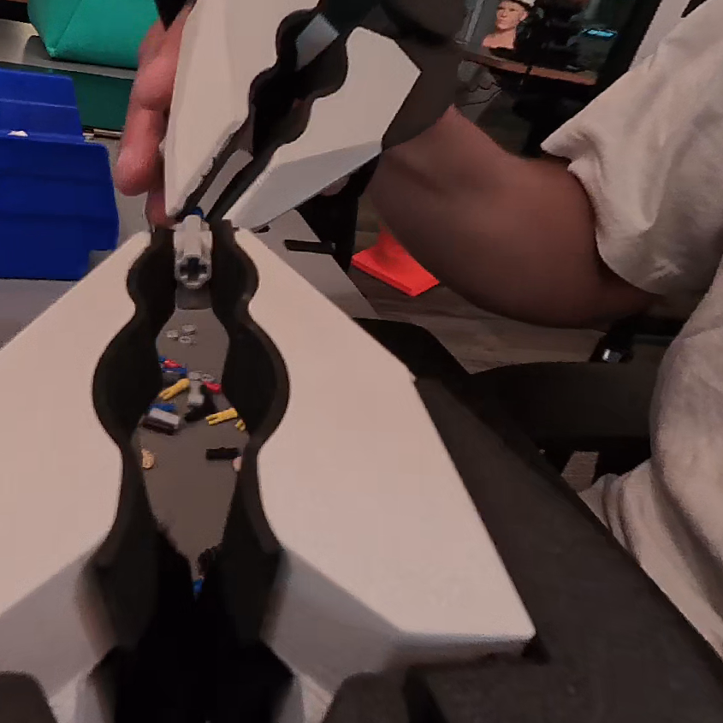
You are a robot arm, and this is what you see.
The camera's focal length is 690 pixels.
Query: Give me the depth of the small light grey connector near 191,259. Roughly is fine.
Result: approximately 0.12 m
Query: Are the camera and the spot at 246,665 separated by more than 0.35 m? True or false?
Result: false
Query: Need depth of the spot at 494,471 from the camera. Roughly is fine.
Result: approximately 0.09 m
